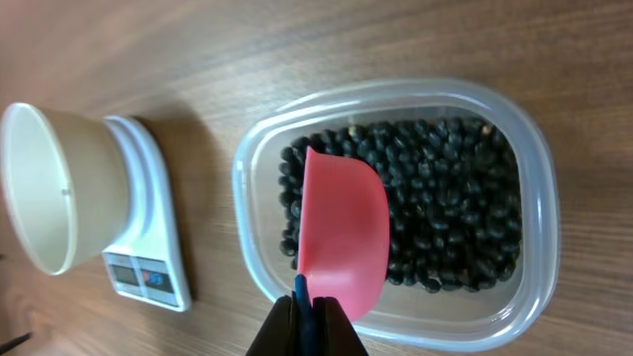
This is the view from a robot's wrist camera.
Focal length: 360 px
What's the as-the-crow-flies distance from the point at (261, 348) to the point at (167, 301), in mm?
372 millimeters.
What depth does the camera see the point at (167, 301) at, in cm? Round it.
39 centimeters.
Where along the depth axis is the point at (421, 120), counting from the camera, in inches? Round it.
8 inches.
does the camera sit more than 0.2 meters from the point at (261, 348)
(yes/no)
No.
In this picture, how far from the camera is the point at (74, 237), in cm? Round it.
30 centimeters.
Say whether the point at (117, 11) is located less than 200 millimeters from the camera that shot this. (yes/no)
No.
